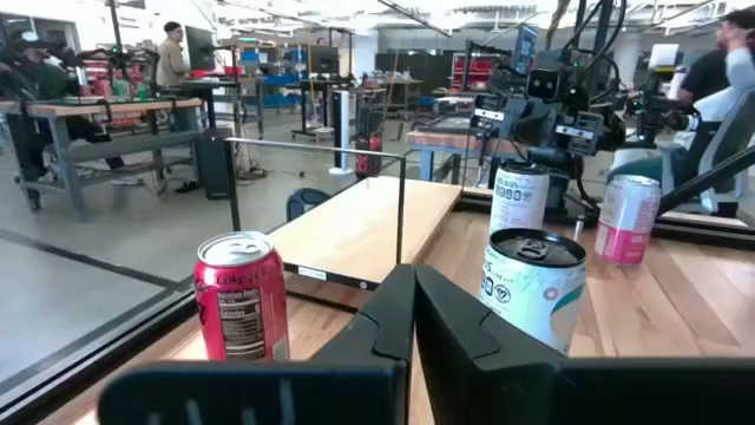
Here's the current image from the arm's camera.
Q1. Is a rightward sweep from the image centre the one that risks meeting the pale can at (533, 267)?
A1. yes

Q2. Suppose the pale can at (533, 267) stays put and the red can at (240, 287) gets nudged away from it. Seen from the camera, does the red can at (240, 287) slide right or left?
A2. left

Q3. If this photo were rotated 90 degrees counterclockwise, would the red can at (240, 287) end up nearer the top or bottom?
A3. bottom

